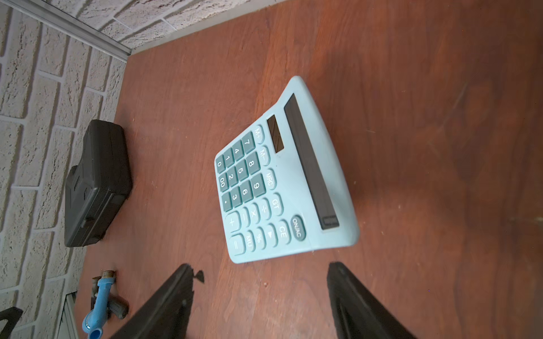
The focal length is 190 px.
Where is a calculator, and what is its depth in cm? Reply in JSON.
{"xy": [287, 210], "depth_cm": 14.8}
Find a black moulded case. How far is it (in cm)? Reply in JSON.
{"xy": [99, 180], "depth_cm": 36.5}
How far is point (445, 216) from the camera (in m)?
0.121
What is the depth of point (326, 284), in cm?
15.7
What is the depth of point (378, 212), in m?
0.142
